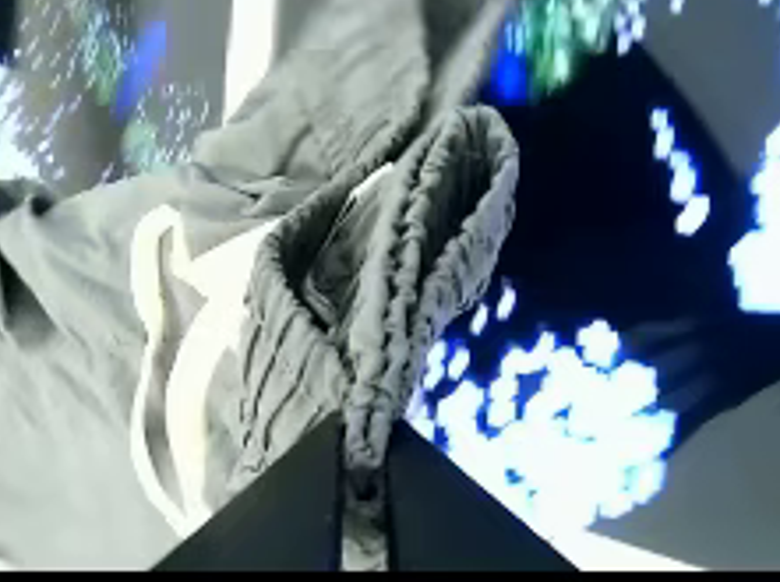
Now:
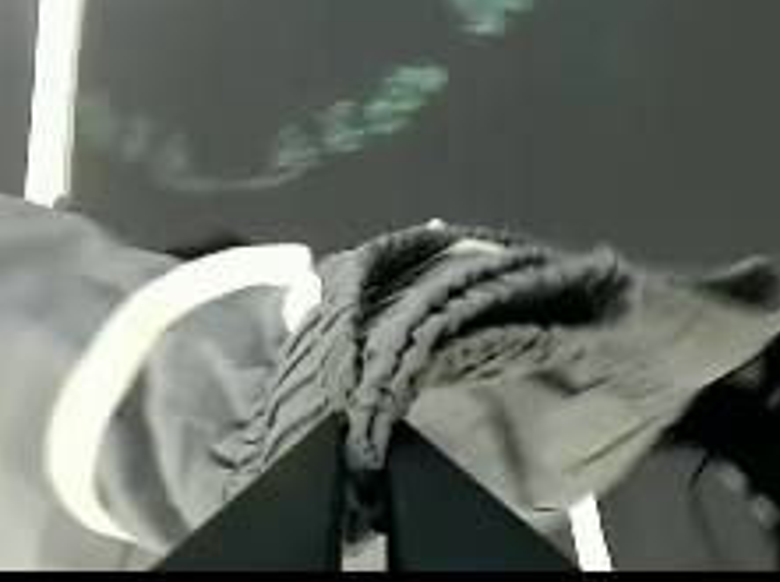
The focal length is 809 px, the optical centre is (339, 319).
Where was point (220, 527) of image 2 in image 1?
on the gripper
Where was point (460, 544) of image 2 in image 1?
on the gripper
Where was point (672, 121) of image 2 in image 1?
out of view
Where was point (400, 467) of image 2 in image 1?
on the gripper
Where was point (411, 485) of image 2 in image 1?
on the gripper
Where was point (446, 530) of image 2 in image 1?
on the gripper
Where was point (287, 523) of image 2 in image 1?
on the gripper
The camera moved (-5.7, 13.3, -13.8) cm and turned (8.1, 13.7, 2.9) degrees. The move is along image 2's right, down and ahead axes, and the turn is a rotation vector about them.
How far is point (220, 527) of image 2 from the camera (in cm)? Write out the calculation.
In image 1: it moves with the camera, so can't triangulate
Estimated depth ≈ 11.3 cm
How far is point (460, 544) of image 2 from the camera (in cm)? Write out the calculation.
In image 1: it moves with the camera, so can't triangulate
Estimated depth ≈ 10.8 cm
